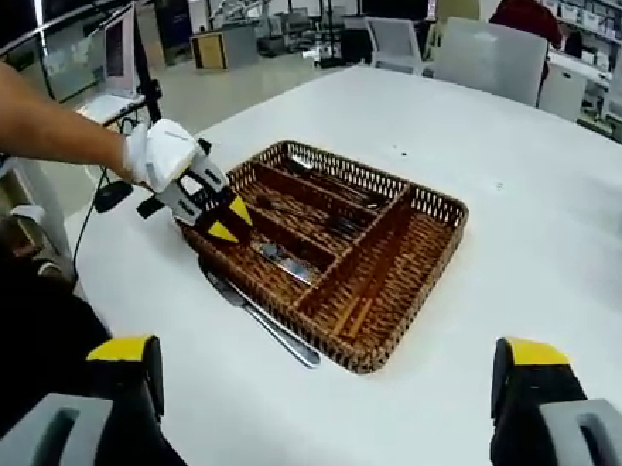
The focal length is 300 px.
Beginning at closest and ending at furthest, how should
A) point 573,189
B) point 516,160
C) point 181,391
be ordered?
1. point 181,391
2. point 573,189
3. point 516,160

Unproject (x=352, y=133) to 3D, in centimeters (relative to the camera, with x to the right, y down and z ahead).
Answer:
(9.3, -22.2, 63.5)

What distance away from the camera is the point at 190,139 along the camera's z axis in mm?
297

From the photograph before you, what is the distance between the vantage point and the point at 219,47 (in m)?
4.06

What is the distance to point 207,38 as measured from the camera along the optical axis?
4.12 metres

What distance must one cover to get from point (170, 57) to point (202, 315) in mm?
6715

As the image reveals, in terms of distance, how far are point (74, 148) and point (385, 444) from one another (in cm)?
48.9

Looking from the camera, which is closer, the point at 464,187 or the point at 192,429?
the point at 192,429

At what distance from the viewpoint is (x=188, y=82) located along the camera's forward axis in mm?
4268

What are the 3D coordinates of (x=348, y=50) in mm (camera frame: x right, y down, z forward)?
(557, -2792, 3930)

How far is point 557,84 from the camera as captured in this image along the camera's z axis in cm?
163.0

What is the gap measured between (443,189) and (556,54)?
323.9 centimetres

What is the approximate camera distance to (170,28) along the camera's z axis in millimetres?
4764

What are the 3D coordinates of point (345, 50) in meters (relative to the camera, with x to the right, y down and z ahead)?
(0.516, -2.803, 3.949)

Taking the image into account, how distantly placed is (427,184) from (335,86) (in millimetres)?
588

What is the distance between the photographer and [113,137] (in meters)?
0.32

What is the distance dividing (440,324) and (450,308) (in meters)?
0.03

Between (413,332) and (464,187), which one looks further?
(464,187)

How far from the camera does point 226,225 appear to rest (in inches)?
15.70

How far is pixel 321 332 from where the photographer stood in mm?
266

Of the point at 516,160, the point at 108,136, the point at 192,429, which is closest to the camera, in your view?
the point at 192,429

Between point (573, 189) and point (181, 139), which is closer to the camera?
point (181, 139)

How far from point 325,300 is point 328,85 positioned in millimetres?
822
